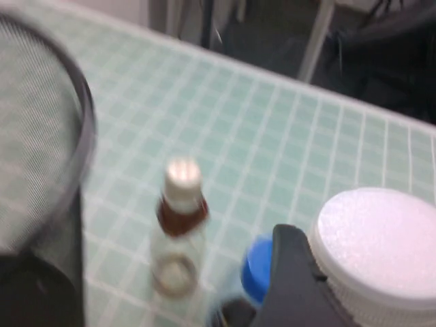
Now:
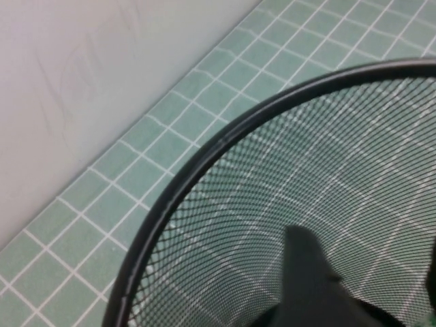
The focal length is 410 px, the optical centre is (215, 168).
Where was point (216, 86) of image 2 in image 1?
out of view
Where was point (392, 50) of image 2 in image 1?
[80, 61]
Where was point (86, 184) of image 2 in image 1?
out of view
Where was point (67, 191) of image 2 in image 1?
out of view
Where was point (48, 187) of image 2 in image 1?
out of view
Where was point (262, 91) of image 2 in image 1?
out of view
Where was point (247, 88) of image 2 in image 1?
out of view
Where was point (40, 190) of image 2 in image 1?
out of view
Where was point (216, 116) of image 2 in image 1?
out of view
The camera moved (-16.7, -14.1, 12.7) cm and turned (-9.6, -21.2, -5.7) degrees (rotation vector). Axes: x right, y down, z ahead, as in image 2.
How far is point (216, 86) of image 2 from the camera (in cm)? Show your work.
Same point in image 1: out of view, so can't triangulate
Depth by eye: about 51.6 cm
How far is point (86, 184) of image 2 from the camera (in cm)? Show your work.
Same point in image 1: out of view, so can't triangulate
Depth by eye: about 46.3 cm
